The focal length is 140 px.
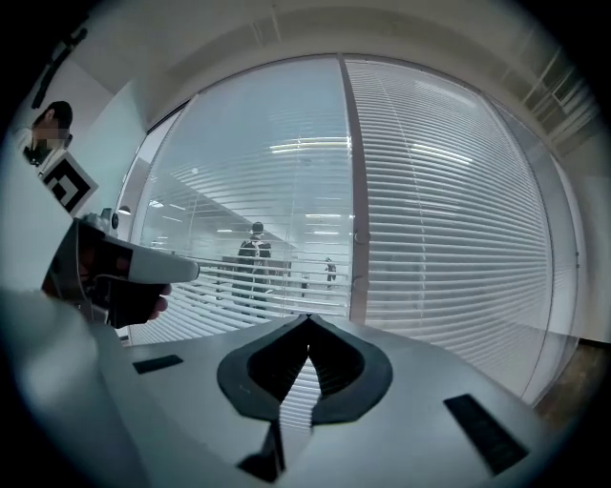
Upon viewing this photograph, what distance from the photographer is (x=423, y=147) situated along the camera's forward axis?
1.011ft

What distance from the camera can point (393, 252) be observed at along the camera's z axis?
28.1 centimetres

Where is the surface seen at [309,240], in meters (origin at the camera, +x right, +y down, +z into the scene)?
(0.007, -0.004, 0.326)

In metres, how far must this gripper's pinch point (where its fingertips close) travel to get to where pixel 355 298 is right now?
0.212

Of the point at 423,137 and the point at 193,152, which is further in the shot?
the point at 193,152

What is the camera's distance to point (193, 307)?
0.350 metres

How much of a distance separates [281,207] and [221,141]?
0.410 m

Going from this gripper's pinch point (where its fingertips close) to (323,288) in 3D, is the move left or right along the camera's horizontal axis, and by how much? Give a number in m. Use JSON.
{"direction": "right", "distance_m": 0.043}

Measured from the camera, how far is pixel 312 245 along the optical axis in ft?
1.061

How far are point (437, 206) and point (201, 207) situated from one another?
2.214ft

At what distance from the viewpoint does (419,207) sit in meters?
0.286

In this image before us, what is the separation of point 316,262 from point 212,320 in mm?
336

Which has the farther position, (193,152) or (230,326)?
(193,152)

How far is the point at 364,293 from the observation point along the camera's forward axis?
27.3cm

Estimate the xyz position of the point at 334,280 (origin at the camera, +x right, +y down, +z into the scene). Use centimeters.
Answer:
(6.0, 8.2, 30.0)

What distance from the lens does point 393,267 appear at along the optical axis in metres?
0.275

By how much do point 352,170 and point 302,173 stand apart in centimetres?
13.1

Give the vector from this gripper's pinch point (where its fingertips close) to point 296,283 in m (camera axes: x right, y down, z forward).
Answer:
(-0.016, 0.039, 0.208)

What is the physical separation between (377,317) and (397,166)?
369 mm

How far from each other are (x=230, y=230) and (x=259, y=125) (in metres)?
0.398

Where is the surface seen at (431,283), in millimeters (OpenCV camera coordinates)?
(277, 91, 253)

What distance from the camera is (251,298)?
0.325 meters

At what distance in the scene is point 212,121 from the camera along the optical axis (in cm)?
48.7

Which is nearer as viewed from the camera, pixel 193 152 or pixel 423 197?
pixel 423 197

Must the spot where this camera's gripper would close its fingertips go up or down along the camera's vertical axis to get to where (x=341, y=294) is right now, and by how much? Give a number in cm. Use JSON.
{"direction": "down", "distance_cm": 5.6}
